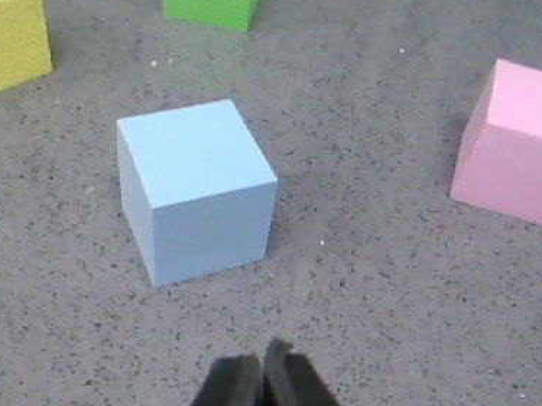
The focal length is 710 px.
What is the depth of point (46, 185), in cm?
38.5
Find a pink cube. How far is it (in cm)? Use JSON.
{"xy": [534, 150], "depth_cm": 36.8}
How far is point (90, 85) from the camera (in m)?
0.442
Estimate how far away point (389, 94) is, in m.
0.467
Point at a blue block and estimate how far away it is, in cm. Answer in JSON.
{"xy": [198, 184], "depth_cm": 31.4}
